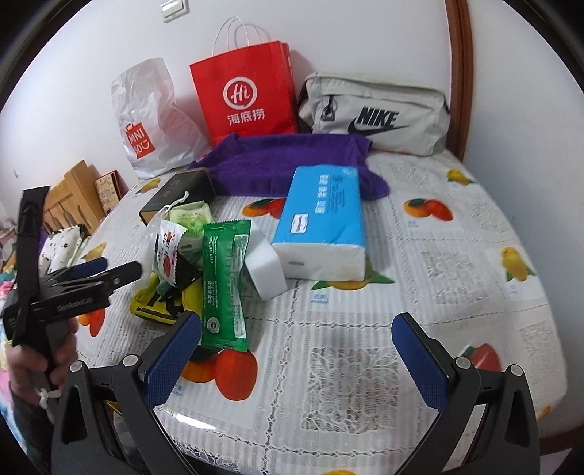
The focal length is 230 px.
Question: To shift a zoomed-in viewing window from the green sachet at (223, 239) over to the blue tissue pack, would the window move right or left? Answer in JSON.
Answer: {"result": "right"}

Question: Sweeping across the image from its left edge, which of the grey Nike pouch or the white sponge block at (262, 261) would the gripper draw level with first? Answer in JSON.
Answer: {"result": "the white sponge block"}

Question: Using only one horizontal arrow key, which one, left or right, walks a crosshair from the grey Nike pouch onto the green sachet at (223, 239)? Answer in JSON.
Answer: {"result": "left"}

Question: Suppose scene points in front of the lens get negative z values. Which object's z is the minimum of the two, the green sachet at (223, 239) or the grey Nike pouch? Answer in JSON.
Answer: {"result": "the grey Nike pouch"}

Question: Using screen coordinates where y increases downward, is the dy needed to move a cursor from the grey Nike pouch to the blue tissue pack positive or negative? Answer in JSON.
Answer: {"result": "positive"}

